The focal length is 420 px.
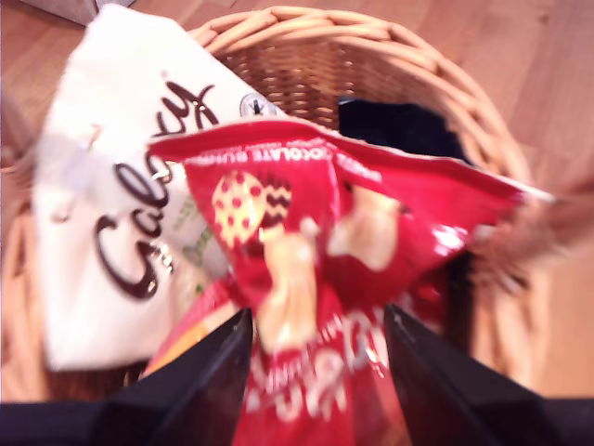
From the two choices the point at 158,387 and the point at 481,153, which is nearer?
the point at 158,387

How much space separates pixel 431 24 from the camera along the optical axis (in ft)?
1.150

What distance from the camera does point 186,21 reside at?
0.369m

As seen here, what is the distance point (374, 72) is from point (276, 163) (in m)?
0.094

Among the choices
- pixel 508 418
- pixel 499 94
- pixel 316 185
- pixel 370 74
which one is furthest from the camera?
pixel 499 94

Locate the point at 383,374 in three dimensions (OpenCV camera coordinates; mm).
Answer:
(26, 47, 135)

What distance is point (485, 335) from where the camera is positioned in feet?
0.512

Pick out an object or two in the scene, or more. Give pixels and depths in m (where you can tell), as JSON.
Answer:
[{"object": "red bag", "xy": [325, 242]}, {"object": "woven basket", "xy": [371, 56], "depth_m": 0.190}, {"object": "cream bag", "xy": [111, 214]}]

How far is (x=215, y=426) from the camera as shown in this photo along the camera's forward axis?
0.321 feet

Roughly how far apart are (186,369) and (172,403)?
0.043ft

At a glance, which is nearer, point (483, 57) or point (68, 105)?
point (68, 105)

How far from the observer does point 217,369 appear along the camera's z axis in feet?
0.318

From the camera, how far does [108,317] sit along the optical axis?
135 millimetres

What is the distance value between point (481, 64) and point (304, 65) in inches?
7.39

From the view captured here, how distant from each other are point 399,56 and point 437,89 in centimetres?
2.4

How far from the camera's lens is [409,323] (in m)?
0.115

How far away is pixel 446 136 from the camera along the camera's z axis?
182 millimetres

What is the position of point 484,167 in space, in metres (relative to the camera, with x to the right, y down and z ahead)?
(0.069, -0.023, 0.161)
